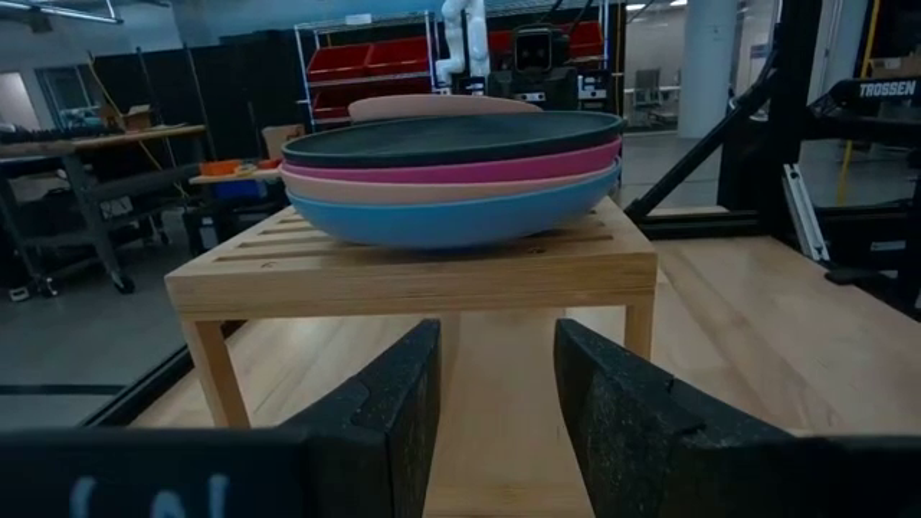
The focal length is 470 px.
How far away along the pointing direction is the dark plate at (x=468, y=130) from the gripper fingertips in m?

0.25 metres

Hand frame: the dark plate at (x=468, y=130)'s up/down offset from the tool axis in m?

0.03 metres up

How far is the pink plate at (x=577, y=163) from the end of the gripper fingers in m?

0.12 metres

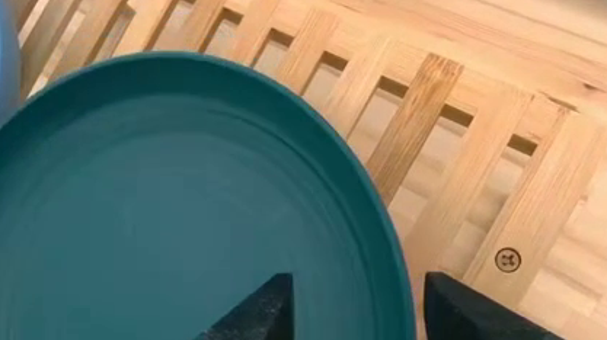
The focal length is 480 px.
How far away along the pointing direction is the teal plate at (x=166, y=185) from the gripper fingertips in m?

0.08 metres

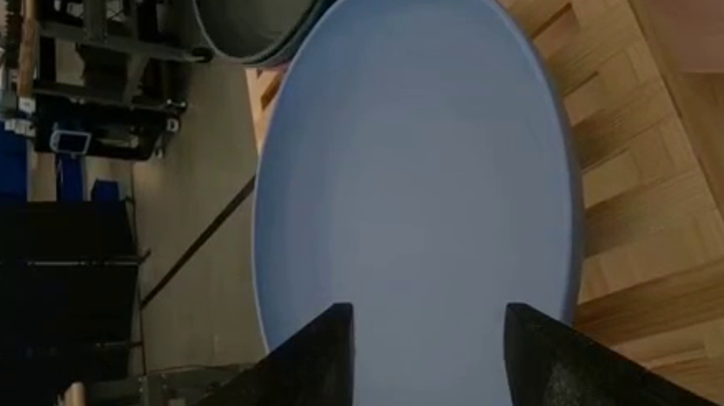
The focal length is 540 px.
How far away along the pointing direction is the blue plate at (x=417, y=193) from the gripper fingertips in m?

0.12 metres

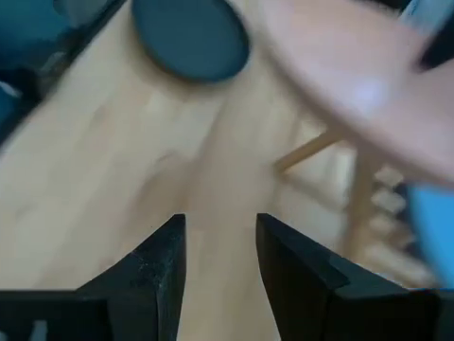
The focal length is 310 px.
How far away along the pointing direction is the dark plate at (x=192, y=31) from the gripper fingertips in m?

0.43 metres

